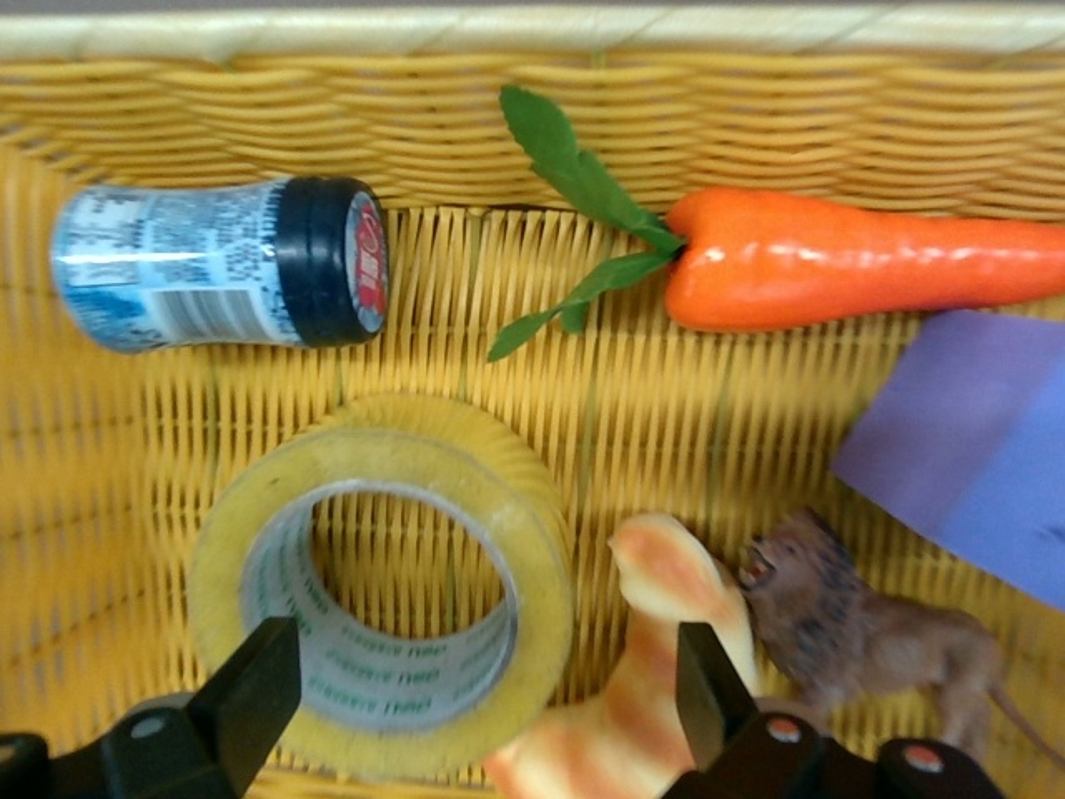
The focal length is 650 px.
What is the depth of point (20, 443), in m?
0.20
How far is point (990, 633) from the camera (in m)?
0.21
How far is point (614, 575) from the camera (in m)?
0.23
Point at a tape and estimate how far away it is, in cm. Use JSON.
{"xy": [396, 708], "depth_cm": 20.3}
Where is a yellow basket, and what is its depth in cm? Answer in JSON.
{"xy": [907, 109], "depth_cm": 15.5}
